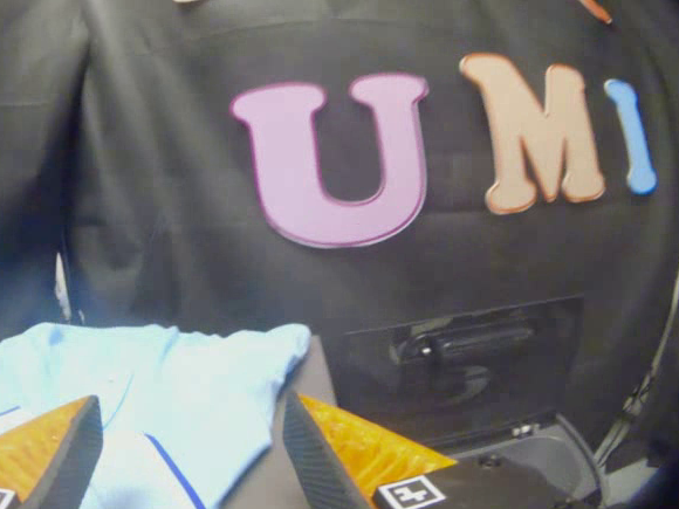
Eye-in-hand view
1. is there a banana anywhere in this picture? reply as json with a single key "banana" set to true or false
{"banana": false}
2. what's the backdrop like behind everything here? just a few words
black sheet or cover
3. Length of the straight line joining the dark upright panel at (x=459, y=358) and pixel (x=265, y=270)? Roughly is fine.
13 in
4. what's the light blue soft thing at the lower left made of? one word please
fabric
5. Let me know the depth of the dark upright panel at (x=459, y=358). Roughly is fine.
17 in
